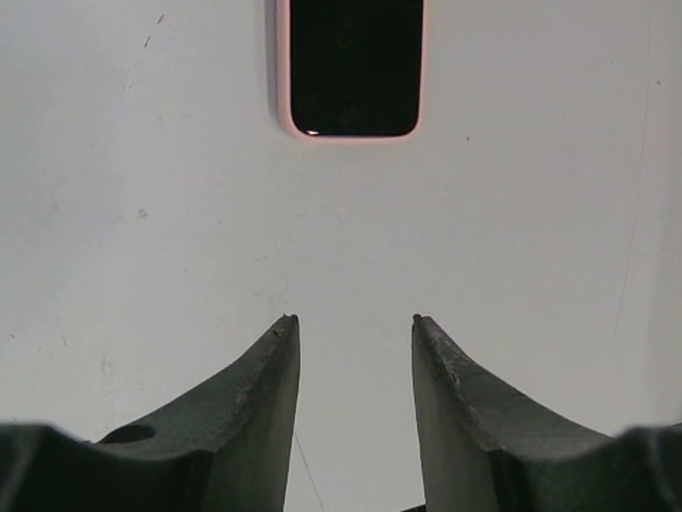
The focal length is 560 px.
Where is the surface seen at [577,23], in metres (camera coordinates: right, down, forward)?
(0.143, -0.141, 0.334)

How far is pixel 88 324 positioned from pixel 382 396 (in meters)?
0.164

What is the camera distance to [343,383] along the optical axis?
314mm

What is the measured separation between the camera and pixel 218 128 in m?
0.256

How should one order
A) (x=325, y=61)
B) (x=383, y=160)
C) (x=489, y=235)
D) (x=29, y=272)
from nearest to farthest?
(x=29, y=272), (x=325, y=61), (x=383, y=160), (x=489, y=235)

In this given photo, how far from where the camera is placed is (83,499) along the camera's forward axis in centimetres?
4.2

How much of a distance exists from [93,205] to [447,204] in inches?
7.23

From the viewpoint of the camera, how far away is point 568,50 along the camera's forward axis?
13.20 inches

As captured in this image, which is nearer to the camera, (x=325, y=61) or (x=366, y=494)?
(x=325, y=61)

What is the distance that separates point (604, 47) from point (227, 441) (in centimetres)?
36.6

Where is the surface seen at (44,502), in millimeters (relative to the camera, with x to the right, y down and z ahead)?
(-19, 16, 37)

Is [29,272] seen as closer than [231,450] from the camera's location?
No

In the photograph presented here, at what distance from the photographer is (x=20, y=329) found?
0.781 feet

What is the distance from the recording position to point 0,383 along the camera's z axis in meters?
0.239

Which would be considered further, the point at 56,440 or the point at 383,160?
the point at 383,160

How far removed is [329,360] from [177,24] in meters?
0.180

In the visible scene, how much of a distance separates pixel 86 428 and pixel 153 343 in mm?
48

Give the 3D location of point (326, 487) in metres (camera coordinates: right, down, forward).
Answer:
(-0.008, 0.133, 0.325)

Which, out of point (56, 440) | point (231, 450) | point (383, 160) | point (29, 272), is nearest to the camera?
point (56, 440)

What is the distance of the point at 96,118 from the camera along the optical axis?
23.4cm

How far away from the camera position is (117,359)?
0.258 m

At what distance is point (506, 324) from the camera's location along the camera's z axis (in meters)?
0.360

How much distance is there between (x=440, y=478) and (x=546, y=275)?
294 mm
